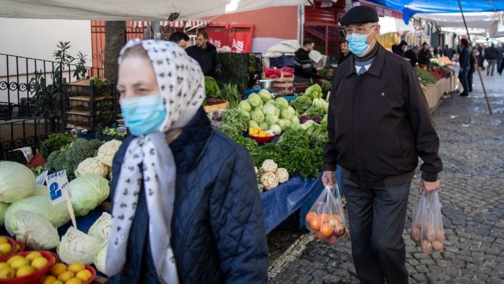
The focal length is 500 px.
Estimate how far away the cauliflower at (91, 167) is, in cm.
428.5
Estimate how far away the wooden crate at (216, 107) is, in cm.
672.7
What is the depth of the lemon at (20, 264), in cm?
262.9
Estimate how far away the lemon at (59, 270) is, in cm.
278.3
